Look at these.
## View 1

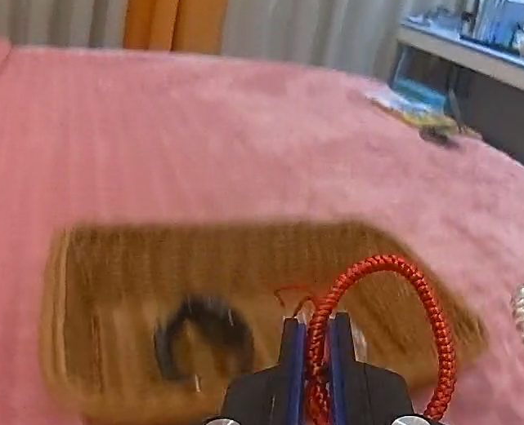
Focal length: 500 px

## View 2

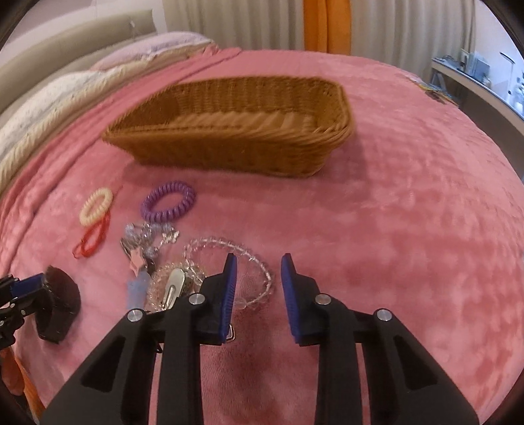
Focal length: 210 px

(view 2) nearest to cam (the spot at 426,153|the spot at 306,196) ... spot at 306,196
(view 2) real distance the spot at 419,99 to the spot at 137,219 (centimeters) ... 72
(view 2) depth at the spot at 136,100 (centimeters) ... 44
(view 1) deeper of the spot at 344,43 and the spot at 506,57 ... spot at 344,43
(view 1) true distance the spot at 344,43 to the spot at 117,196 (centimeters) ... 192
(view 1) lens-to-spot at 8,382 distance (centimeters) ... 29
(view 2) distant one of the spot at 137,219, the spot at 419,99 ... spot at 419,99
